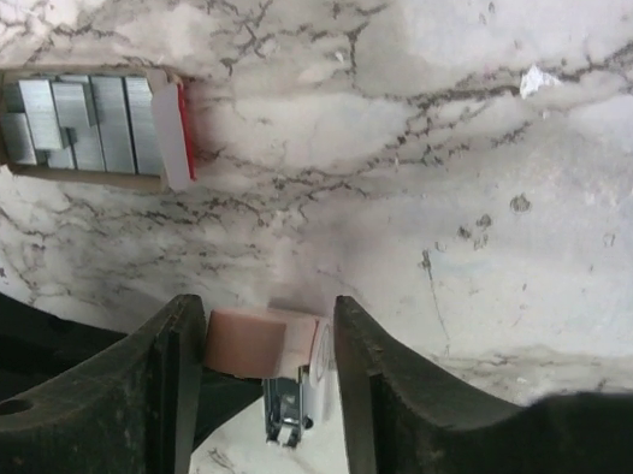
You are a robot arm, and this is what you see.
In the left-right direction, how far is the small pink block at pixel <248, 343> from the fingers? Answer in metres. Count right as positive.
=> -0.006
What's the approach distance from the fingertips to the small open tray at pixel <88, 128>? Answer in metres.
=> 0.070
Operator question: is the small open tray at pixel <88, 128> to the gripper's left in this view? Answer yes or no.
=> Yes
